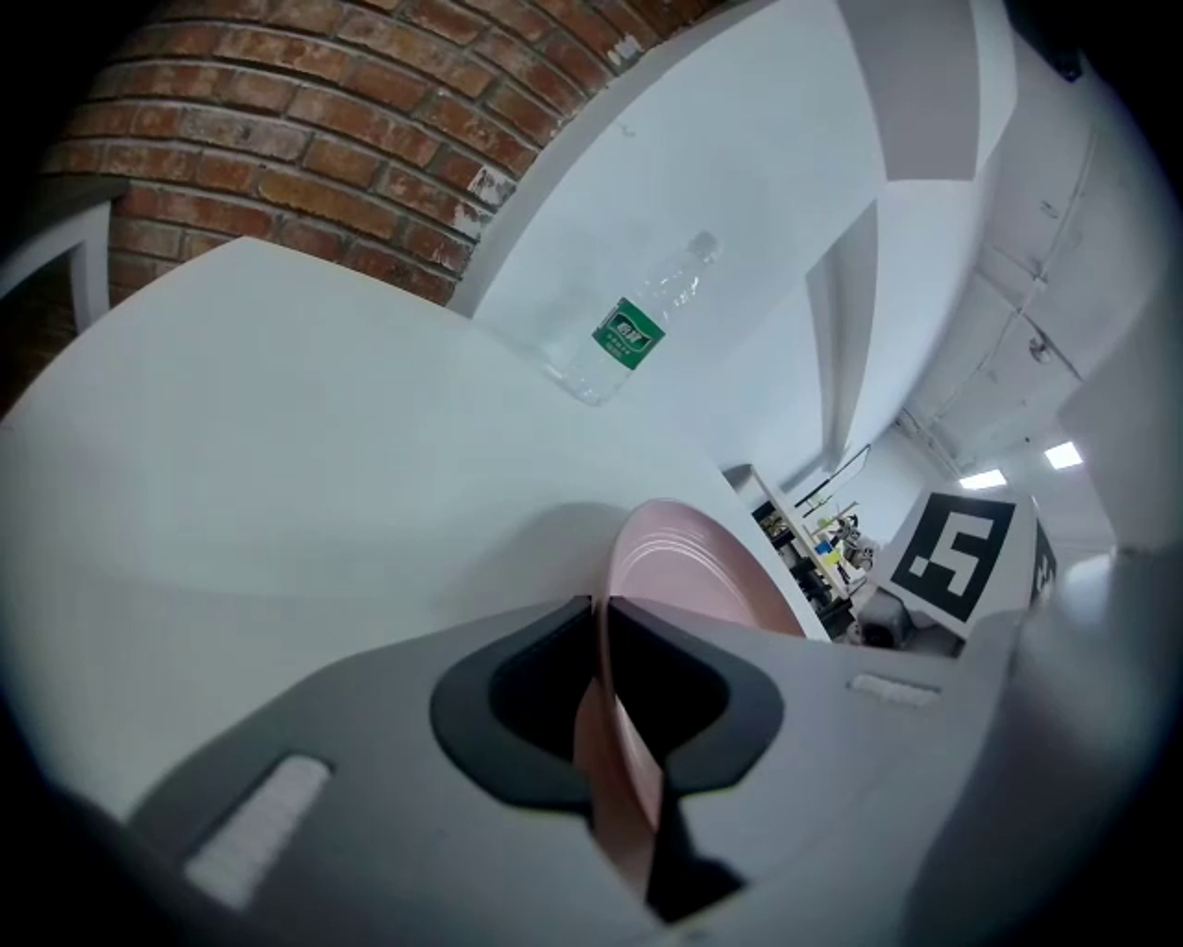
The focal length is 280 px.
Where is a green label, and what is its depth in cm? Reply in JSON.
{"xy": [625, 333], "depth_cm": 26.8}
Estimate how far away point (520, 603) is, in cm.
11.7
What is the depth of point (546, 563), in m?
0.14
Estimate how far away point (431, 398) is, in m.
0.16
